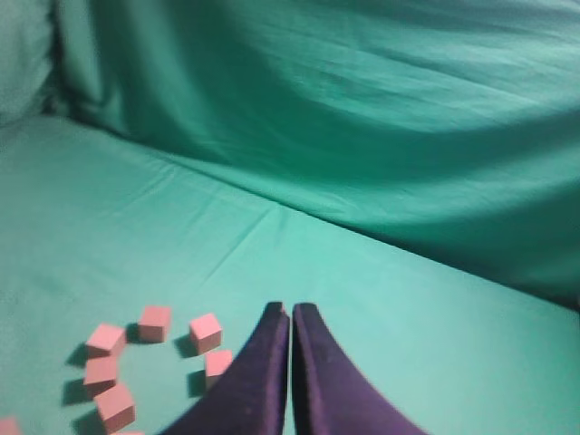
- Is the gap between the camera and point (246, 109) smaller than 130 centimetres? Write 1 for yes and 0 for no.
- 1
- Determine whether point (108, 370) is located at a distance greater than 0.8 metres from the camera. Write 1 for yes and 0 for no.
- 0
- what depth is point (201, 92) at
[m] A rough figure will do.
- About 0.84 metres
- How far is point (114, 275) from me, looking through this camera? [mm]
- About 641 millimetres
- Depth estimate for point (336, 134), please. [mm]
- About 759 millimetres
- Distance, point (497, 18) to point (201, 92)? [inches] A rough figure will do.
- About 20 inches
